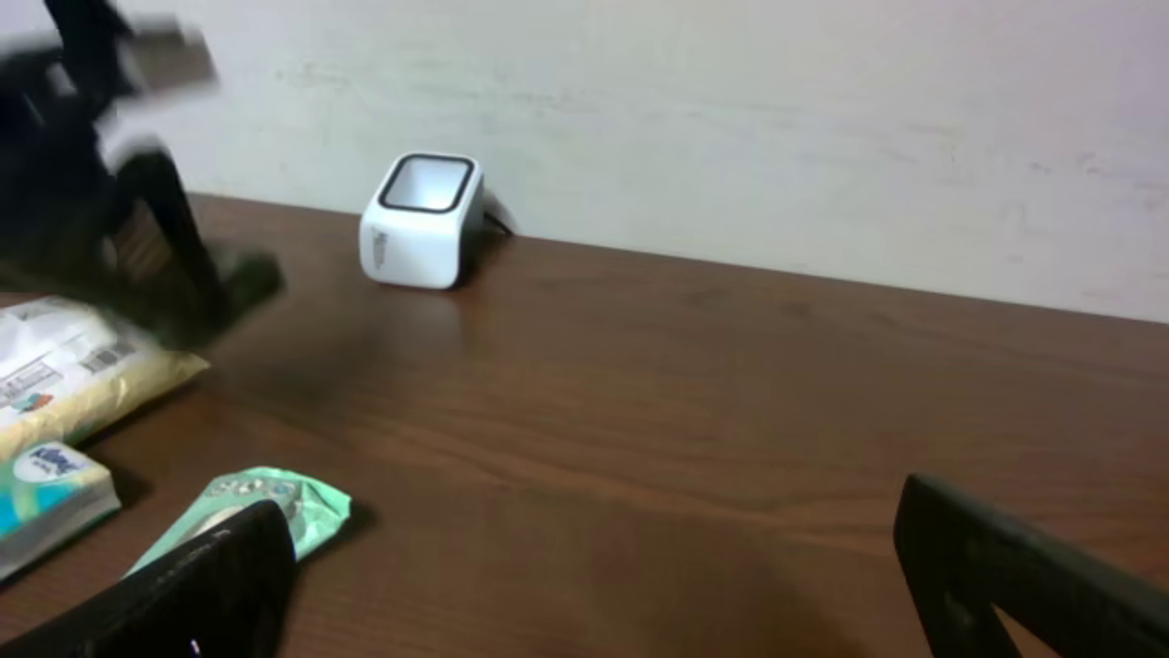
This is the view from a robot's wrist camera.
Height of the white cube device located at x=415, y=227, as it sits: 8 cm
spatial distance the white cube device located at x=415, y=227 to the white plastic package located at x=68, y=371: 25 cm
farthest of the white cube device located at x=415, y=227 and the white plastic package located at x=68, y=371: The white cube device
